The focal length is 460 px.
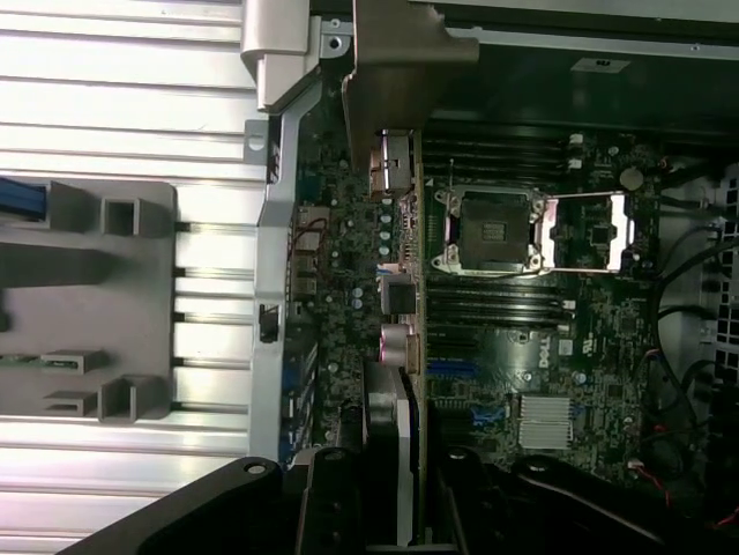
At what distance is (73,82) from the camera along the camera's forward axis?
39.2 cm

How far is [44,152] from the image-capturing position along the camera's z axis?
1.290ft

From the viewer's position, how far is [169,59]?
1.285ft

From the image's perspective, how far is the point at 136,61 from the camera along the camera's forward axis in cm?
39.2

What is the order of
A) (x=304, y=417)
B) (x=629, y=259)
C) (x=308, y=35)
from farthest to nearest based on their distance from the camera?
(x=629, y=259) → (x=304, y=417) → (x=308, y=35)

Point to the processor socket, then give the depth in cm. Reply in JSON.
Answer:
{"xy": [490, 231], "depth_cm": 37.9}

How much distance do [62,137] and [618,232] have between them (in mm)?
465

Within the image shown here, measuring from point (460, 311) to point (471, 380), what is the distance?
6.0cm

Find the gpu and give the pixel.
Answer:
(395, 289)

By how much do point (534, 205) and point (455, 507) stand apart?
0.333 m

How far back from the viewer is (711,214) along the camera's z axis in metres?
0.392

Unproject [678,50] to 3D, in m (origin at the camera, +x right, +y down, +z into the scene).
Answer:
(0.162, -0.122, 0.236)

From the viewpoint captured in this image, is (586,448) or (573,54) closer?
(573,54)

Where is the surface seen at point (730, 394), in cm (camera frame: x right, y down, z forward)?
(26.7, 8.3, 33.2)

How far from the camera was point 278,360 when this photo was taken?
232 mm

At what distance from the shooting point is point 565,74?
0.278 meters

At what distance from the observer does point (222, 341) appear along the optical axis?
398 mm

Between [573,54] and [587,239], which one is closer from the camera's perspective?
[573,54]

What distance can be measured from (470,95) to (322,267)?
0.174 metres
